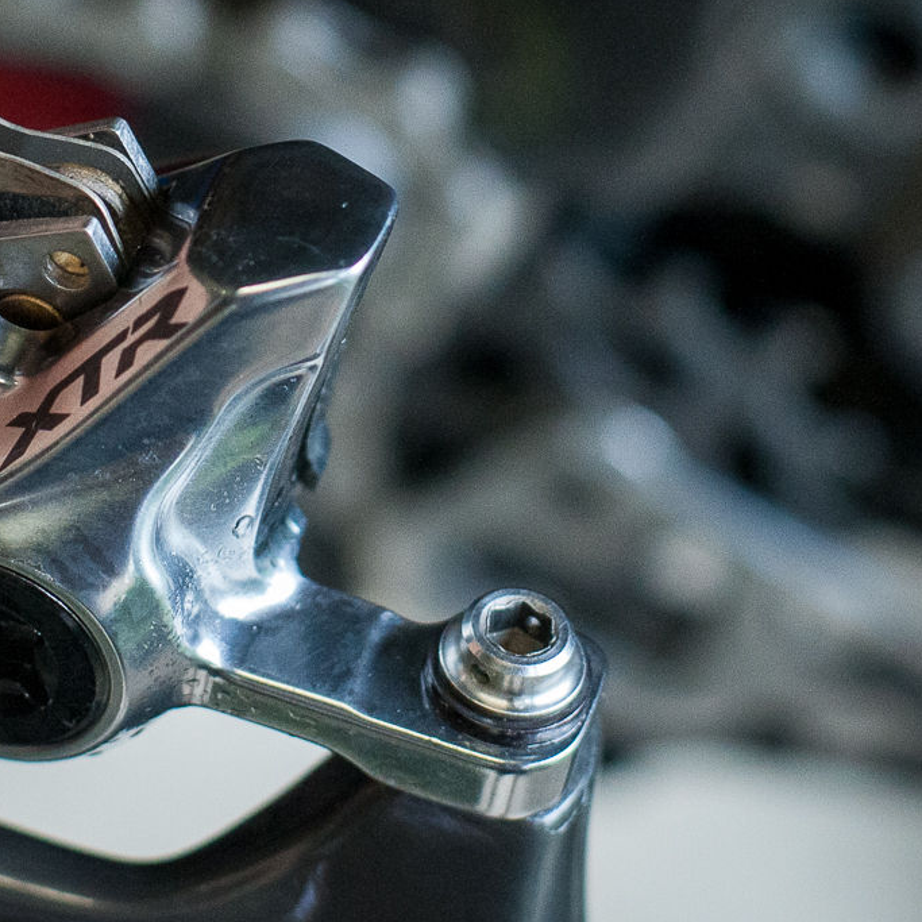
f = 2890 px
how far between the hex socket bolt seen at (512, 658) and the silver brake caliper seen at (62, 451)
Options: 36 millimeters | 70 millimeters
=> 36 millimeters
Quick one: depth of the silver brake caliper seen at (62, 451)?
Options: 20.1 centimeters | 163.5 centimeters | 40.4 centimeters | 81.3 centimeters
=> 20.1 centimeters
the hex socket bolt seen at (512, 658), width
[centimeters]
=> 1.1 centimeters
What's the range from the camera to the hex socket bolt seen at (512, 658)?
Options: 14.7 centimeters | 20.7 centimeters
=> 20.7 centimeters
